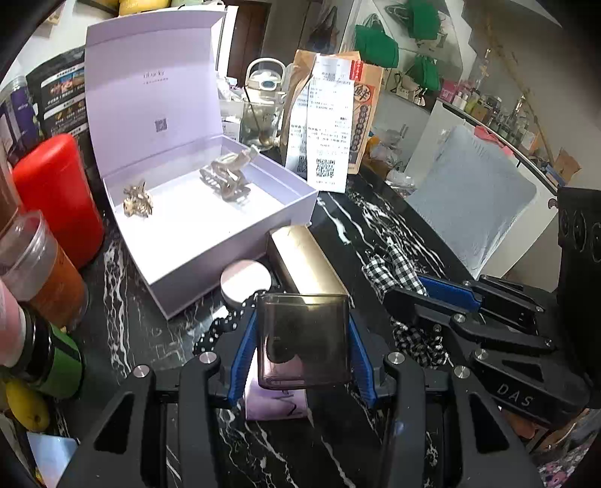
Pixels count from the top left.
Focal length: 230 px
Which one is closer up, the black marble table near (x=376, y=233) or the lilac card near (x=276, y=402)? The lilac card is closest.
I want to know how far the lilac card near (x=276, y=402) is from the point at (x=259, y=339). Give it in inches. roughly 3.9 inches
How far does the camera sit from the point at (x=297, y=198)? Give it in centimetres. Its depth is about 31.2 centimetres.
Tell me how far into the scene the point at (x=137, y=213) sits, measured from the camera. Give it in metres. Estimated at 0.266 metres.
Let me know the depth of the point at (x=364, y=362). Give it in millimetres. 78 millimetres or so.
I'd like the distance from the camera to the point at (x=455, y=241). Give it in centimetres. It's roughly 73.2 centimetres from the lens.
